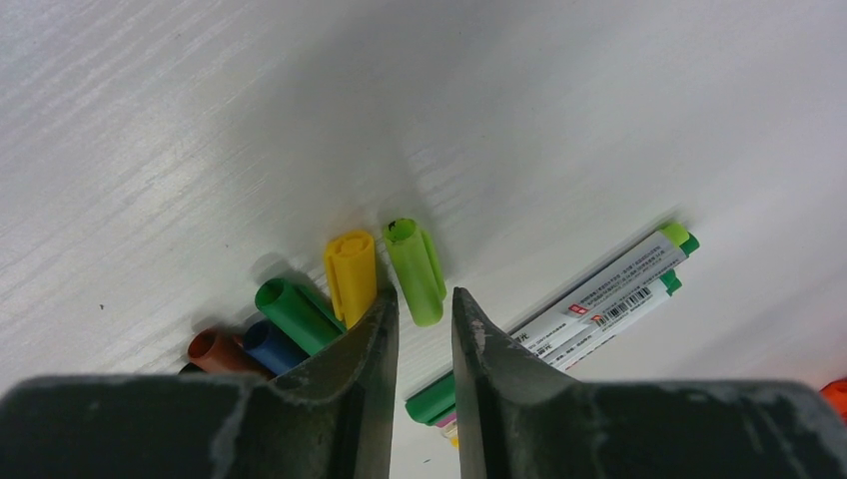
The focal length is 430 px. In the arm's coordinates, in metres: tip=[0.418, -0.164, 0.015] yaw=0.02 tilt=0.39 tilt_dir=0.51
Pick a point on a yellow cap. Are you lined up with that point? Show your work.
Yellow cap: at (351, 249)
Where the gripper would land: (424, 294)
Error right in the picture ≈ -0.023 m
Error up in the picture ≈ 0.029 m
Picture right, in the arm's axes = (cos(yaw), sin(yaw)) = (cos(0.02), sin(0.02)) = (1.000, 0.020)
Picture up, in the arm's axes = (-sin(yaw), cos(yaw)) = (-0.020, 1.000)
Move = error right * picture right + error up * picture up = -0.023 * (1.000, 0.020) + 0.029 * (-0.020, 1.000) = (-0.024, 0.029) m
Goal = tip + move = (0.418, -0.164) + (-0.024, 0.029) = (0.394, -0.135) m
Distance to move = sqrt((-0.024)^2 + 0.029^2) = 0.038 m
Lined up (within 0.02 m)? 0.038 >= 0.02, so no
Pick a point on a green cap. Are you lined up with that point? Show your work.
Green cap: at (292, 306)
Where the gripper would land: (424, 294)
Error right in the picture ≈ -0.043 m
Error up in the picture ≈ 0.014 m (measured parallel to the ground, though from here the point appears below the landing spot)
Picture right, in the arm's axes = (cos(yaw), sin(yaw)) = (cos(0.02), sin(0.02)) = (1.000, 0.020)
Picture up, in the arm's axes = (-sin(yaw), cos(yaw)) = (-0.020, 1.000)
Move = error right * picture right + error up * picture up = -0.043 * (1.000, 0.020) + 0.014 * (-0.020, 1.000) = (-0.043, 0.013) m
Goal = tip + move = (0.418, -0.164) + (-0.043, 0.013) = (0.375, -0.151) m
Distance to move = sqrt((-0.043)^2 + 0.013^2) = 0.045 m
Lined up (within 0.02 m)? 0.045 >= 0.02, so no
